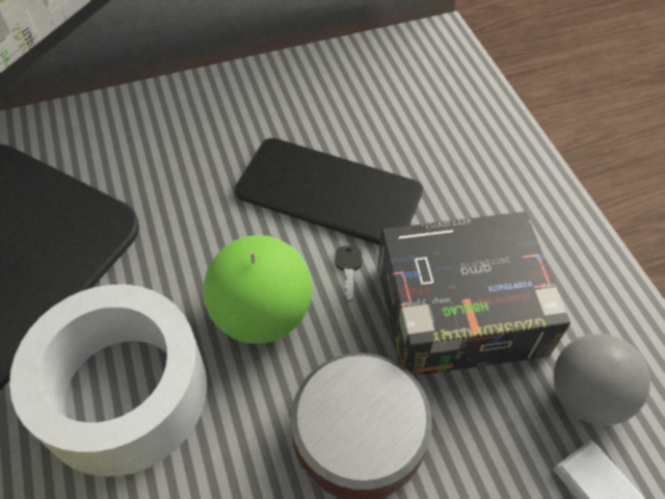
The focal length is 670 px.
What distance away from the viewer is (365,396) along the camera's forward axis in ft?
1.344

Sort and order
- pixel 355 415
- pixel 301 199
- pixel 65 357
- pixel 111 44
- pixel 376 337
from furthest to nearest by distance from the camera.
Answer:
pixel 111 44 > pixel 301 199 > pixel 376 337 > pixel 65 357 > pixel 355 415

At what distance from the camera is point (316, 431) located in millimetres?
397

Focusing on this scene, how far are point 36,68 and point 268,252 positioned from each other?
323 millimetres

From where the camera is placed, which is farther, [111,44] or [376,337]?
[111,44]

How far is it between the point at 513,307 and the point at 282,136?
0.256 meters

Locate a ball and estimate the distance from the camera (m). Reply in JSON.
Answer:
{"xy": [602, 379], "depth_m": 0.398}

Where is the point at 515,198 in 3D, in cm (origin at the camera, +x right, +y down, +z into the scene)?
(14.8, -4.1, 54.3)

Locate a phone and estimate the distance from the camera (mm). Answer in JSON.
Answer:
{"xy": [327, 190], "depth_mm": 535}

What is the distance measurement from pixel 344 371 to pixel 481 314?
94 mm

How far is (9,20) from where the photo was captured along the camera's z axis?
42.8 centimetres

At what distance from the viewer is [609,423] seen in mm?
410

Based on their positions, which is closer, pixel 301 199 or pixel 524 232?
pixel 524 232

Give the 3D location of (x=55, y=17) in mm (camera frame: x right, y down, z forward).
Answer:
(-189, -158, 459)

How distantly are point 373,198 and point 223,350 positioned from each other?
16.7 cm

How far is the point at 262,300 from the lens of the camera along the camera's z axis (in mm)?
419

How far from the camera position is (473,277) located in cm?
44.2

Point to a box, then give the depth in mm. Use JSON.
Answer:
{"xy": [469, 293], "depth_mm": 434}

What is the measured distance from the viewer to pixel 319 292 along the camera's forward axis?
49.1 cm

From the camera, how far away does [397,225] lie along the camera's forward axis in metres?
0.516
